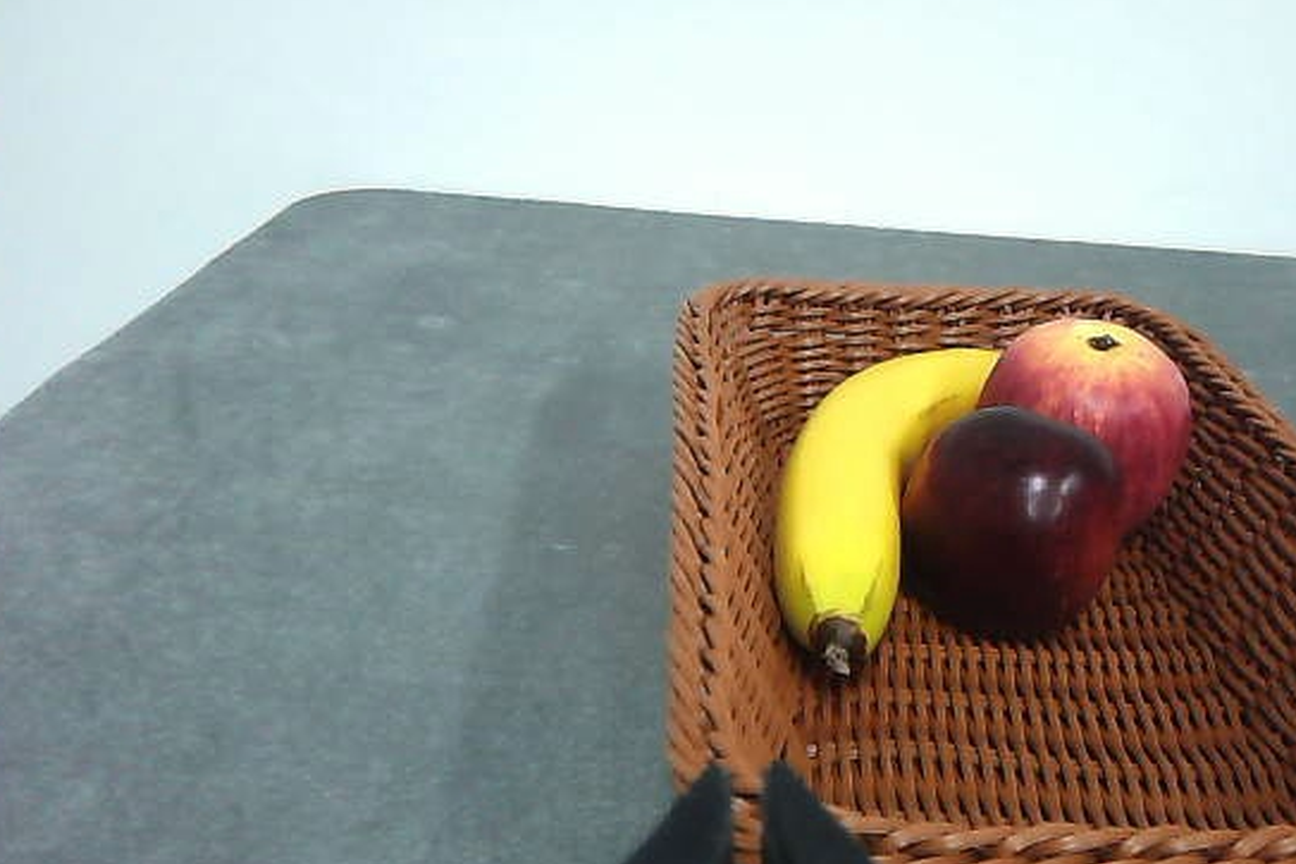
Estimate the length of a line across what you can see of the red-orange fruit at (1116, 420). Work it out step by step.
True size ≈ 6.8 cm
Edge pixels: (1022, 331), (1175, 476)
Size in the image = sqrt((1175 - 1022)^2 + (476 - 331)^2) = 211 px
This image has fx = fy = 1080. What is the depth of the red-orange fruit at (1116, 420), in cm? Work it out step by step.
Distance = focal length * true size / size in the image = 1080 * 6.8 / 211 = 34.8 cm
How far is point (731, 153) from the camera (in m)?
0.695
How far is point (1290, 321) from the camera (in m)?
0.622
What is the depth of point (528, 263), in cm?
61.7
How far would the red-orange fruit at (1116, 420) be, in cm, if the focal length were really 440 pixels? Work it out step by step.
Distance = focal length * true size / size in the image = 440 * 6.8 / 211 = 14.2 cm
